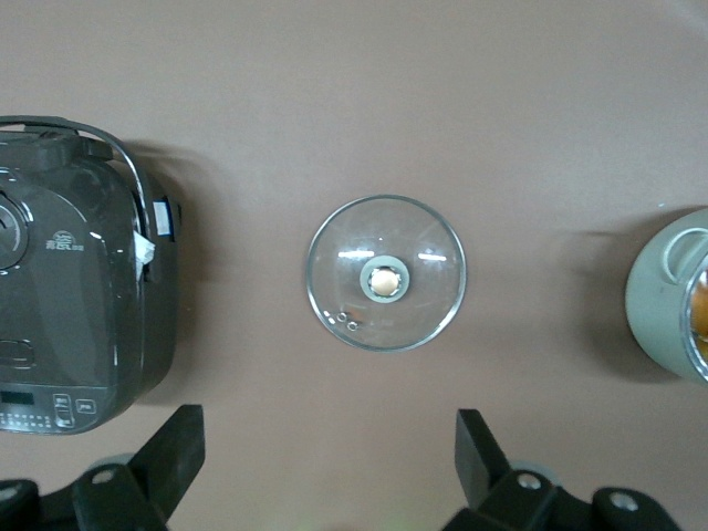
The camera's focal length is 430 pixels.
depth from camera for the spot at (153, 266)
52.7 cm.
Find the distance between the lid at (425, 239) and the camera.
64.2 cm.
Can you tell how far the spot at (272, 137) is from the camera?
63.4 cm.
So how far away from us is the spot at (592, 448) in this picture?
67.2 cm.
